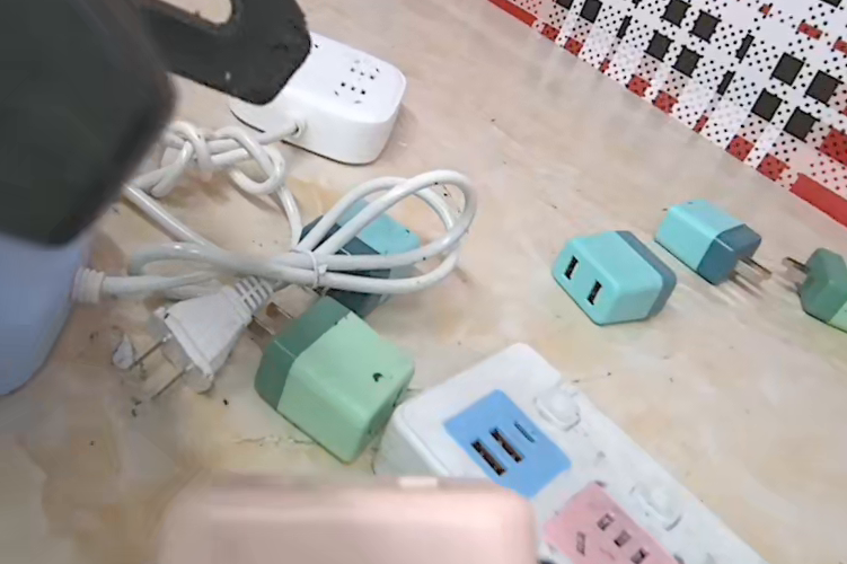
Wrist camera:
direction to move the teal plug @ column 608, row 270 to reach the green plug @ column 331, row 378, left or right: left
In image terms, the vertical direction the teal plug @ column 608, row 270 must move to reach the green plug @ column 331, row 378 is down.
